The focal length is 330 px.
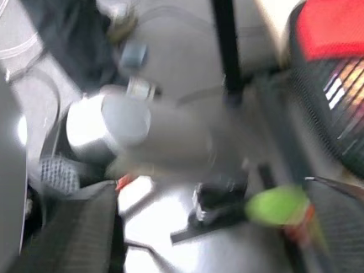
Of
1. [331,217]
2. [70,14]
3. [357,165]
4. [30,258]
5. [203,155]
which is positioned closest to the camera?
[30,258]

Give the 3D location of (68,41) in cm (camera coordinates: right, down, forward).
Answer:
(-28.5, -23.6, 84.3)

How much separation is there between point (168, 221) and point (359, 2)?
83.6cm

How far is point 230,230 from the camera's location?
3.009 ft

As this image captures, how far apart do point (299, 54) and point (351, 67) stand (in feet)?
0.10

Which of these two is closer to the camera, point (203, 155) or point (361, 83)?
point (361, 83)

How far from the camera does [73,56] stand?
881 mm

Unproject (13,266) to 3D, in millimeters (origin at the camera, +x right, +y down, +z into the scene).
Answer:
(-34, 26, 63)

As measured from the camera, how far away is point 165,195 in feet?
3.25

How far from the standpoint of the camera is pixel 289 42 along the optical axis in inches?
8.37

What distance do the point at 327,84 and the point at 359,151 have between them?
4.1 centimetres

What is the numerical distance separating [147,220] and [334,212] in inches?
36.37

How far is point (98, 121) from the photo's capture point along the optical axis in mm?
321

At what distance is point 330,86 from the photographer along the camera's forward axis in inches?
7.28

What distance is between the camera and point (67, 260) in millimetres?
65

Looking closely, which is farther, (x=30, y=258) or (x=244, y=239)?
(x=244, y=239)

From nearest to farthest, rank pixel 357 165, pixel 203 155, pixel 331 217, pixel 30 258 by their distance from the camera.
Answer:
pixel 30 258 < pixel 331 217 < pixel 357 165 < pixel 203 155

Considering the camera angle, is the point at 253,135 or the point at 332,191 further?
the point at 253,135

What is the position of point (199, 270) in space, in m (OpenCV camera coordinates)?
(0.049, 0.371, 0.890)

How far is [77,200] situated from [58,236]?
0.55 inches

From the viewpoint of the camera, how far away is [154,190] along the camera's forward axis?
3.292 feet

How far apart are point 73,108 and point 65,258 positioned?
30.8 centimetres

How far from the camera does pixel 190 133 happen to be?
1.378 ft
